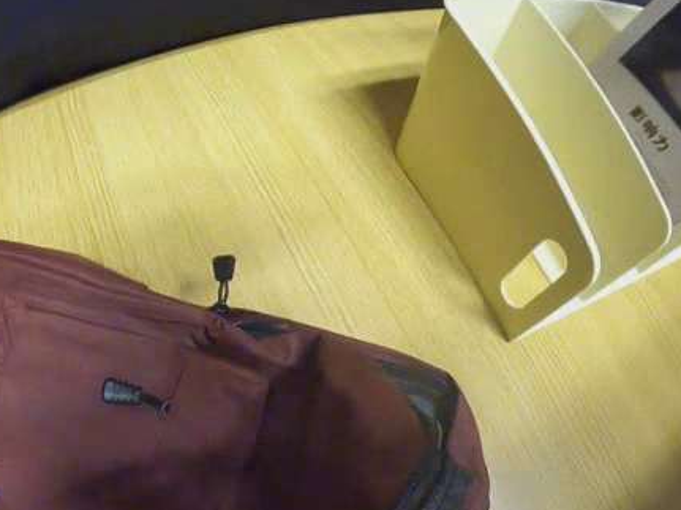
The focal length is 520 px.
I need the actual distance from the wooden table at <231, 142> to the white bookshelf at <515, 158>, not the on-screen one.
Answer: 256 mm
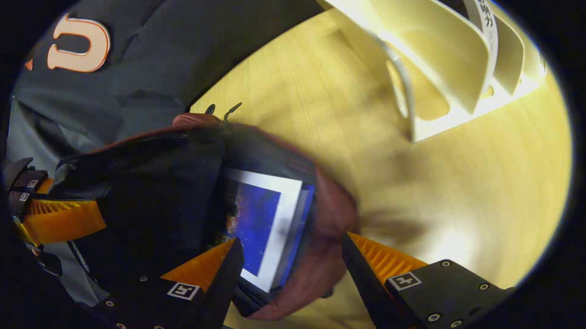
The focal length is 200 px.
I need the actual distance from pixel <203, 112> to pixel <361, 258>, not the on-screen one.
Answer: 540 mm
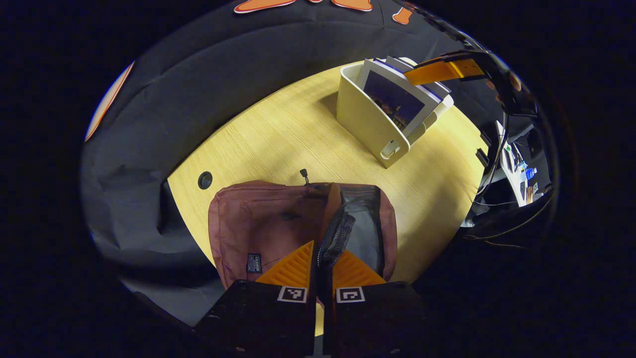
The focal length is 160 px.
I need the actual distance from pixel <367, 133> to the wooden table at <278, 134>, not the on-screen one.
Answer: 246 mm
